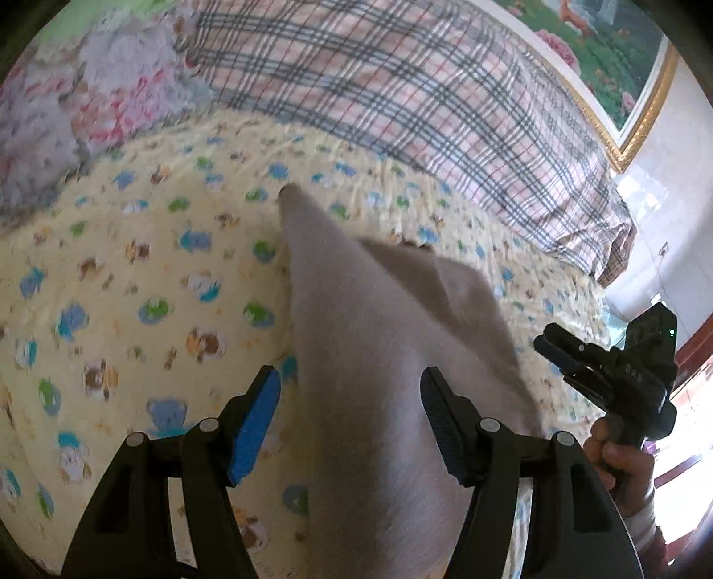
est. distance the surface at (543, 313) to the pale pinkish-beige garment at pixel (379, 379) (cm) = 46.6
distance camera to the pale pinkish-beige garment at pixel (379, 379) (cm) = 15.6
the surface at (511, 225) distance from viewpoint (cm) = 56.5
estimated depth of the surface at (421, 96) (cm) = 38.1
